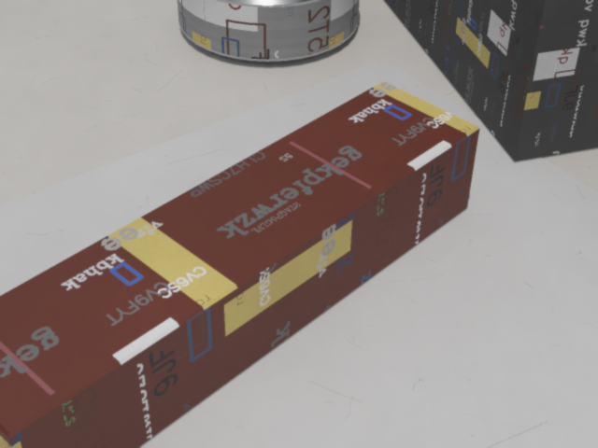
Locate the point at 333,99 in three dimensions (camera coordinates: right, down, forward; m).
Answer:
(0.014, -0.053, 0.407)

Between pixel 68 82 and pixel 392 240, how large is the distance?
0.175m

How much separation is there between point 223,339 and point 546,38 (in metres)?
0.161

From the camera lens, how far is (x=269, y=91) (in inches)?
16.20

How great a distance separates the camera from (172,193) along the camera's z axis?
355mm

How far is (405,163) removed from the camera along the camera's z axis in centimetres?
31.0

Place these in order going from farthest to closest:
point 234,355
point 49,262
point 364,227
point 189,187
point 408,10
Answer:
point 408,10, point 189,187, point 49,262, point 364,227, point 234,355

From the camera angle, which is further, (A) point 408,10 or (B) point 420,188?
(A) point 408,10

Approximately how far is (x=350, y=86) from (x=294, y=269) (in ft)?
0.505

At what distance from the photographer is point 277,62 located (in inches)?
16.75

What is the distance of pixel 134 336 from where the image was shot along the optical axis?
0.249m

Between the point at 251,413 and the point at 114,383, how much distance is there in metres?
0.048

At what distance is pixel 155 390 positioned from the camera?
25.8 cm

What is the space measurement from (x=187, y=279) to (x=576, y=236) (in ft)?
0.487

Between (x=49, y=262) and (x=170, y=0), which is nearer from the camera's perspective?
(x=49, y=262)

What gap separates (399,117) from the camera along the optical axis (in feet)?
1.085

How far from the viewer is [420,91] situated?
41.3 cm

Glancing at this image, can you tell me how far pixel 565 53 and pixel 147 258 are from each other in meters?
0.173

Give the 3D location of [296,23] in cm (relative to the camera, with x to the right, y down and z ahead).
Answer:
(-0.1, -8.6, 41.4)

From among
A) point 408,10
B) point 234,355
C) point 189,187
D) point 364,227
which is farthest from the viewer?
point 408,10

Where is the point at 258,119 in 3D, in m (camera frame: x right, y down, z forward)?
(-0.017, -0.043, 0.395)

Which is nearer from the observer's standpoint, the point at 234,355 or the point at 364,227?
the point at 234,355

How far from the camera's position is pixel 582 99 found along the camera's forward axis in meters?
0.363
